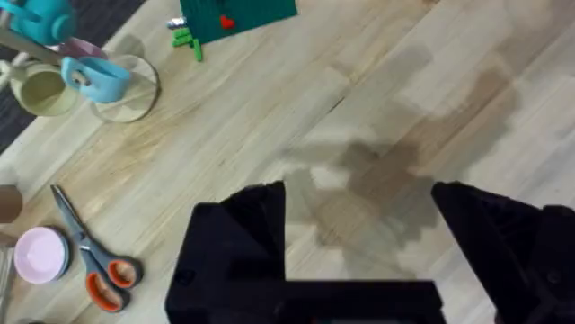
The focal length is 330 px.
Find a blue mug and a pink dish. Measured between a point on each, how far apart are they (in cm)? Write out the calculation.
Blue mug: pixel (104, 88), depth ≈ 37.0 cm
Pink dish: pixel (40, 251), depth ≈ 47.3 cm
Offset in the image plane ≈ 25.8 cm
Depth offset = 47.3 - 37.0 = 10.3 cm
Straight-line distance = sqrt(offset in the image plane^2 + depth offset^2) = sqrt(25.8^2 + 10.3^2) = 27.8 cm
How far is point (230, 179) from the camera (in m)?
0.451
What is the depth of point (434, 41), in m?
0.423
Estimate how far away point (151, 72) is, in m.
0.472
